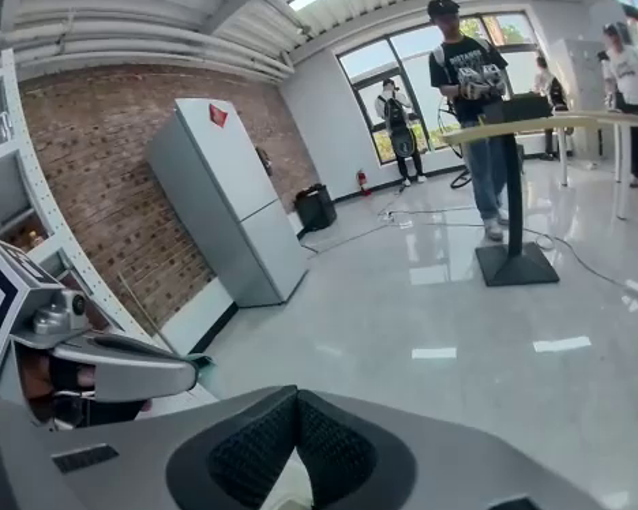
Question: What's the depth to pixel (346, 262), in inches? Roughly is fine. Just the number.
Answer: 66

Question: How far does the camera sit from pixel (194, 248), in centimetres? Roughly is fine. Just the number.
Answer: 151

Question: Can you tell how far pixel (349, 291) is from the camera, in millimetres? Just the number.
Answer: 1301

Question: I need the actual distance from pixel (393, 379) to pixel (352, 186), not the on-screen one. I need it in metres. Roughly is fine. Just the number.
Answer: 3.66

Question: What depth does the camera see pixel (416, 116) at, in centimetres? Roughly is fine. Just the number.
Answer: 314

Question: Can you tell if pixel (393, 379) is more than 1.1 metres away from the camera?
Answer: No

